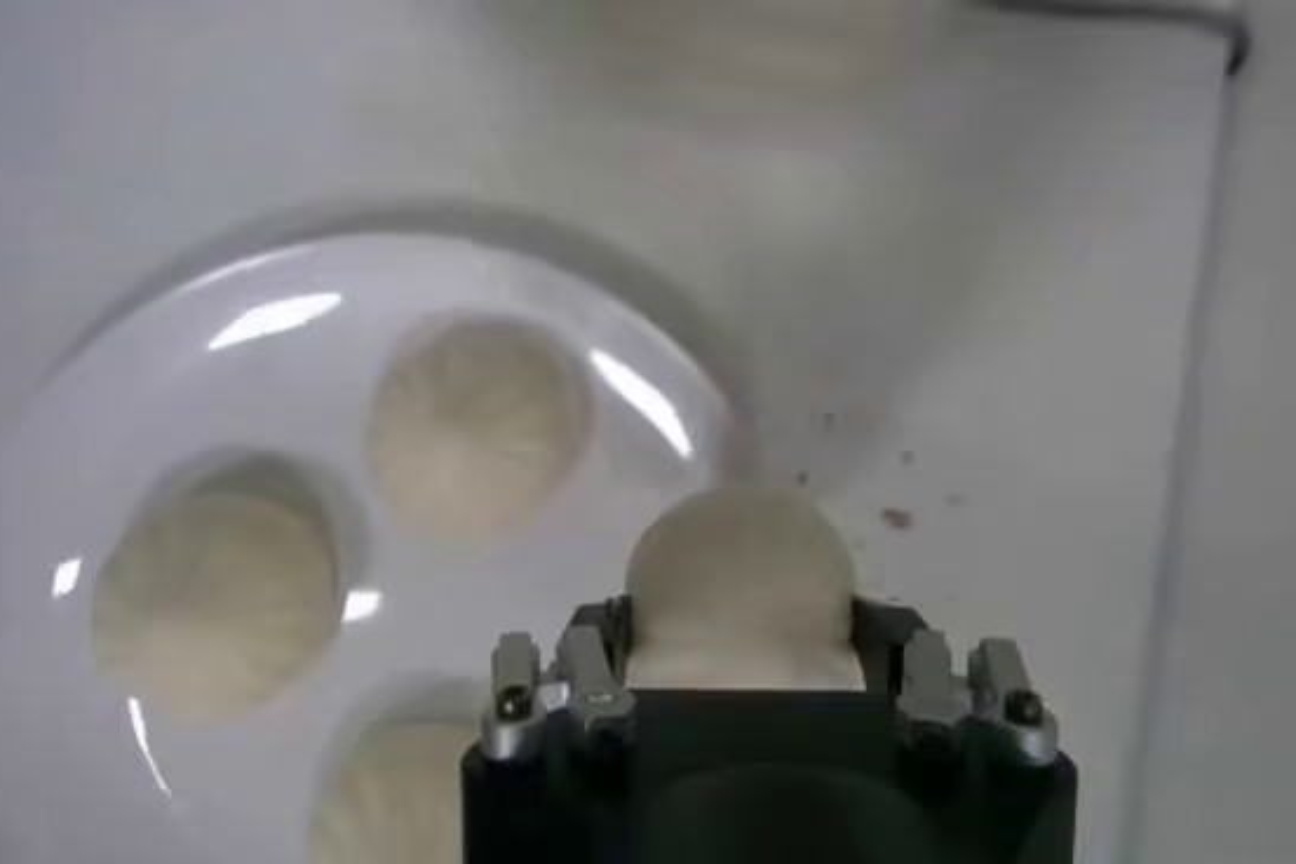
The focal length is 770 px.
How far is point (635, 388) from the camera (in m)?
0.339
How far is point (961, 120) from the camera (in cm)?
40.3
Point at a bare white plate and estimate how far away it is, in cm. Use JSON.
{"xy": [235, 369], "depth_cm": 31.0}
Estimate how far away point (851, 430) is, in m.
0.387
